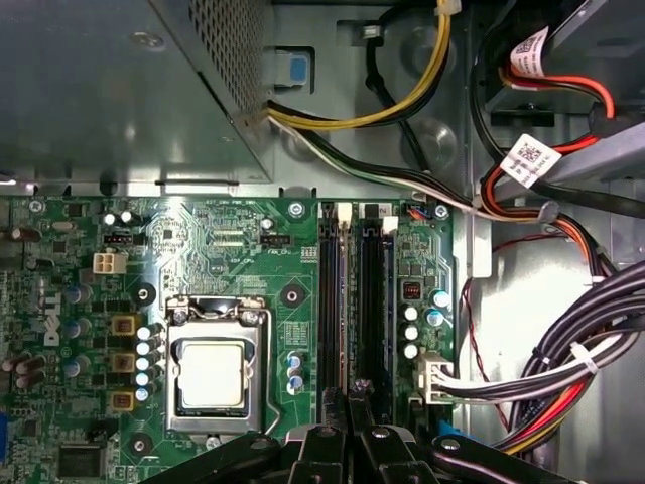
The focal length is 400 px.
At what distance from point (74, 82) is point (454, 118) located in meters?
0.180

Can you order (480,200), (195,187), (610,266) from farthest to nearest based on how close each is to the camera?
(195,187), (480,200), (610,266)

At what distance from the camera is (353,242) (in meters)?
0.194

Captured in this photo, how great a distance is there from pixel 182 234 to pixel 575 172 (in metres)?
0.169

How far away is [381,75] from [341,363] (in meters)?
0.153

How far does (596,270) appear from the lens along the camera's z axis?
0.161 m

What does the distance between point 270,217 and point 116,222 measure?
0.256 feet

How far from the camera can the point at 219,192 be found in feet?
0.676

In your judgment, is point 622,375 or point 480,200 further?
point 622,375

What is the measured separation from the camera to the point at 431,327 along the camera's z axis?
0.196 m

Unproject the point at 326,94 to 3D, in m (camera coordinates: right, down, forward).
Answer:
(0.003, -0.083, 0.215)

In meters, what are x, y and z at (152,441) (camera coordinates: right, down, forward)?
(-0.084, 0.097, 0.197)

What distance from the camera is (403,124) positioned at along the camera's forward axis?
0.691ft

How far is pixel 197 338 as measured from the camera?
0.639ft

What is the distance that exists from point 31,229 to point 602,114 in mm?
253

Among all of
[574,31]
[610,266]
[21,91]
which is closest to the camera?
[21,91]

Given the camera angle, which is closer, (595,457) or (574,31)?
(574,31)

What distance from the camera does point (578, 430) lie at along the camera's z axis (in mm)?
215

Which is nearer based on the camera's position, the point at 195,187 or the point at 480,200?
the point at 480,200

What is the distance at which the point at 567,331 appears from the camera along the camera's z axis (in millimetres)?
150

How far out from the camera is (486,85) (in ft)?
0.670

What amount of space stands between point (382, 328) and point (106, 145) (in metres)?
0.136

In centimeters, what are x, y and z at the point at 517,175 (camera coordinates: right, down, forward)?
(6.9, -2.5, 14.1)
